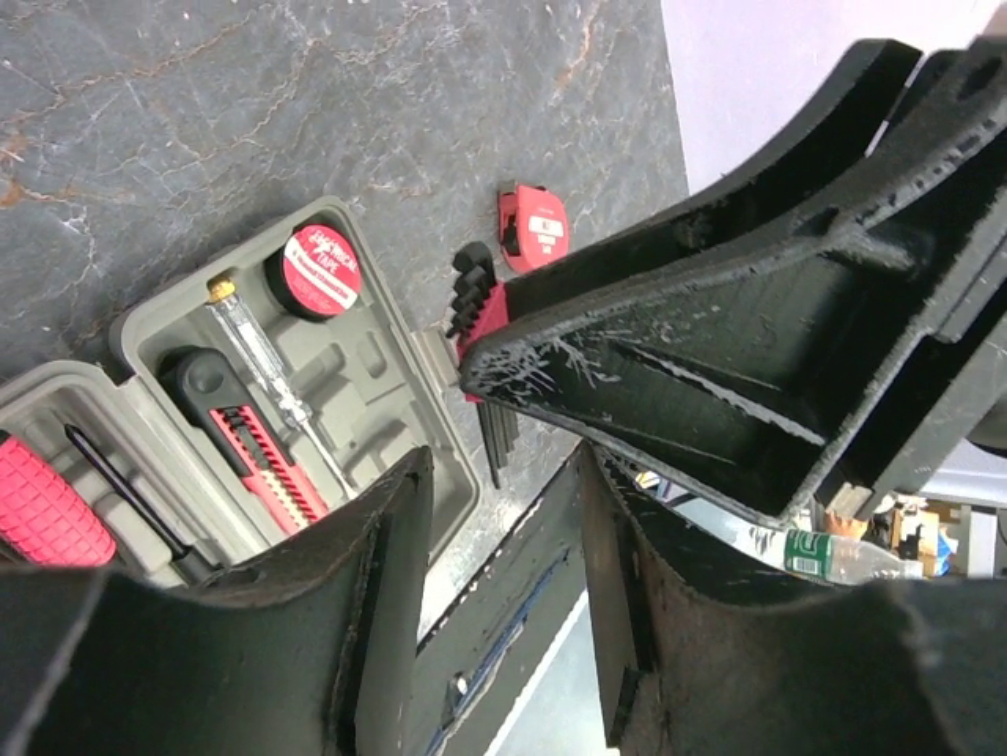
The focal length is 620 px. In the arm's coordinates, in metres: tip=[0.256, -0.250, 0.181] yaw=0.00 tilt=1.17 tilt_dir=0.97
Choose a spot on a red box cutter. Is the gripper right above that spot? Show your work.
Red box cutter: at (200, 378)
Spot straight below the gripper: (200, 430)
Offset right in the picture ≈ -0.001 m
Offset up in the picture ≈ 0.020 m
Picture right, in the arm's axes = (cos(yaw), sin(yaw)) = (cos(0.00), sin(0.00)) = (1.000, 0.000)
Picture up, in the arm's axes = (-sin(yaw), cos(yaw)) = (0.000, 1.000)
Move = offset right · picture right + offset up · picture up = -0.001 · (1.000, 0.000) + 0.020 · (0.000, 1.000) = (-0.001, 0.020) m
Target = tip + move = (0.256, -0.250) + (-0.001, 0.020) = (0.255, -0.230) m
Length of the move = √((-0.001)² + 0.020²) = 0.02002 m
Lined up (within 0.02 m)? 0.02002 ≥ 0.02, so no
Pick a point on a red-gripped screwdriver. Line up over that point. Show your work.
Red-gripped screwdriver: at (47, 520)
Spot straight below the gripper: (200, 430)
Offset right in the picture ≈ -0.052 m
Offset up in the picture ≈ -0.025 m
Picture right, in the arm's axes = (cos(yaw), sin(yaw)) = (cos(0.00), sin(0.00)) = (1.000, 0.000)
Picture up, in the arm's axes = (-sin(yaw), cos(yaw)) = (0.000, 1.000)
Move = offset right · picture right + offset up · picture up = -0.052 · (1.000, 0.000) + (-0.025) · (0.000, 1.000) = (-0.052, -0.025) m
Target = tip + move = (0.256, -0.250) + (-0.052, -0.025) = (0.204, -0.275) m
Length of the move = √((-0.052)² + (-0.025)²) = 0.058 m
Lined up before the move (within 0.02 m)? 0.058 ≥ 0.02, so no
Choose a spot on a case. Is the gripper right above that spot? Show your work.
Case: at (372, 377)
Spot straight below the gripper: (200, 430)
Offset right in the picture ≈ 0.096 m
Offset up in the picture ≈ 0.021 m
Picture right, in the arm's axes = (cos(yaw), sin(yaw)) = (cos(0.00), sin(0.00)) = (1.000, 0.000)
Picture up, in the arm's axes = (-sin(yaw), cos(yaw)) = (0.000, 1.000)
Move = offset right · picture right + offset up · picture up = 0.096 · (1.000, 0.000) + 0.021 · (0.000, 1.000) = (0.096, 0.021) m
Target = tip + move = (0.256, -0.250) + (0.096, 0.021) = (0.352, -0.229) m
Length of the move = √(0.096² + 0.021²) = 0.098 m
Lined up (within 0.02 m)? 0.098 ≥ 0.02, so no
